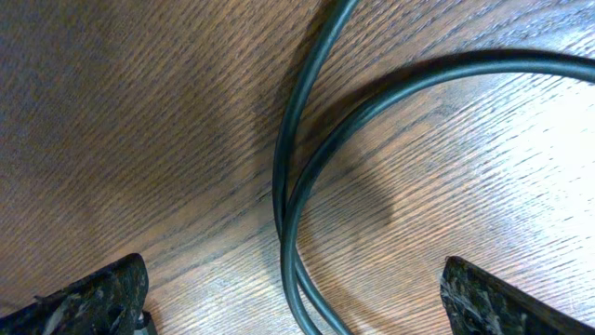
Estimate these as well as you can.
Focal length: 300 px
what depth is the spot at (79, 309) at
[m] A rough figure will do.
About 0.07 m

How far does the spot at (73, 313) lie from the point of view of this shot? [m] A rough figure will do.
About 0.07 m

Camera distance of the spot at (216, 267)? [m] A rough figure will do.
About 0.14 m

How far away from the viewer does the spot at (524, 247) sit? [m] A rough figure will do.
About 0.11 m

How far apart, point to point, are the spot at (328, 229) and the spot at (216, 267)? [m] A rough figure will do.
About 0.06 m

In this picture, how far from the camera is the spot at (97, 178)? [m] A rough figure will do.
About 0.13 m

How far is the spot at (524, 247) from the spot at (97, 178)? [m] A rough figure will do.
About 0.18 m

Next, the distance between the spot at (244, 247) and the spot at (73, 313). [m] A rough figure will do.
About 0.07 m

